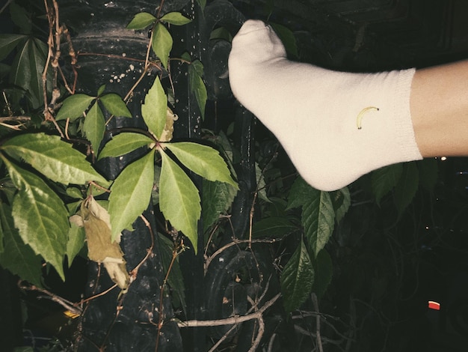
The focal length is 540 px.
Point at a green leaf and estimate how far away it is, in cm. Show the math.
Location: (39, 217)
Opposite edges: (4, 159), (64, 277)
Size in pixels = √((64 − 4)² + (277 − 159)²) = 132 px
Actual size ≈ 10.0 cm
Depth = focal length × actual size ÷ size in pixels = 540 × 10.0 ÷ 132 = 40.9 cm
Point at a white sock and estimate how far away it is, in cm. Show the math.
Location: (323, 110)
Opposite edges: (229, 58), (422, 158)
Size in pixels = √((422 − 229)² + (158 − 58)²) = 217 px
Actual size ≈ 24.7 cm
Depth = focal length × actual size ÷ size in pixels = 540 × 24.7 ÷ 217 = 61.5 cm
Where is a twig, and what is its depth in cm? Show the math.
Location: (230, 319)
Opposite edges: (179, 326), (280, 295)
Size in pixels = √((280 − 179)² + (326 − 295)²) = 106 px
Actual size ≈ 12.1 cm
Depth = focal length × actual size ÷ size in pixels = 540 × 12.1 ÷ 106 = 61.6 cm
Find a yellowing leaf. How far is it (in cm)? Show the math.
Location: (102, 241)
Opposite edges: (84, 201), (124, 288)
Size in pixels = √((124 − 84)² + (288 − 201)²) = 96 px
Actual size ≈ 8.5 cm
Depth = focal length × actual size ÷ size in pixels = 540 × 8.5 ÷ 96 = 47.8 cm
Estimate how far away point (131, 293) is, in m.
0.496
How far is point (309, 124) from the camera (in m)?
0.624
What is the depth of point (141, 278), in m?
0.499
